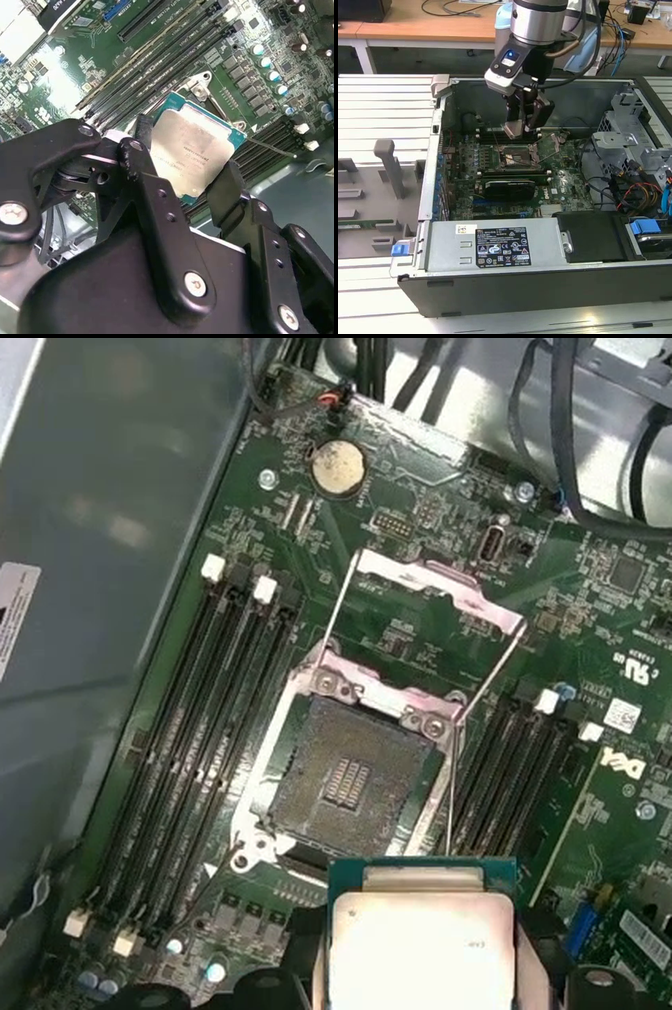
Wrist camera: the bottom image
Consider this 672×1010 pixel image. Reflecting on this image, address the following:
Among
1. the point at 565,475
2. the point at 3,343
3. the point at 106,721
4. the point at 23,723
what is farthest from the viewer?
the point at 106,721

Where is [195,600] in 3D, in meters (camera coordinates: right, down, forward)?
(-0.055, -0.029, 0.255)

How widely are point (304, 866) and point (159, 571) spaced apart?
129 millimetres

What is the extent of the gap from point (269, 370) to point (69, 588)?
130 millimetres

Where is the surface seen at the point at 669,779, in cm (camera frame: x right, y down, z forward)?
(14.1, 4.4, 25.3)

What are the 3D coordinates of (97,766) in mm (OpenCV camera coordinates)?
(-93, 36, 254)

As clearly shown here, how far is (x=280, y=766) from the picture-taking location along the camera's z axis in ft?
0.843

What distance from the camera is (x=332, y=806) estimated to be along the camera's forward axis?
0.256 m

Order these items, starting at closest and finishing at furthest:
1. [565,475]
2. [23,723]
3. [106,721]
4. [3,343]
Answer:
[3,343], [23,723], [565,475], [106,721]

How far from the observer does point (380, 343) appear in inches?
10.03

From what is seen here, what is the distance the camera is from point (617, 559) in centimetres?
24.9

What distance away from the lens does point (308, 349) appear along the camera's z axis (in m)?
0.260

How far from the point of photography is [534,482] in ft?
0.812

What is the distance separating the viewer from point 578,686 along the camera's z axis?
252 mm

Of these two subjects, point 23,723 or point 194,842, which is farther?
point 194,842

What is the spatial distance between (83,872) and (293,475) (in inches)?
7.17

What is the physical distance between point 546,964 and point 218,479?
0.679ft

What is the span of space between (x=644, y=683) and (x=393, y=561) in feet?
0.380

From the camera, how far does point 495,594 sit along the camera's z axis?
0.823 ft

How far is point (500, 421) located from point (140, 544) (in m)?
0.156

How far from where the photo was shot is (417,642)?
0.253m

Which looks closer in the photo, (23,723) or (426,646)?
(23,723)

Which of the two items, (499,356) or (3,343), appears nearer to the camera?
(3,343)
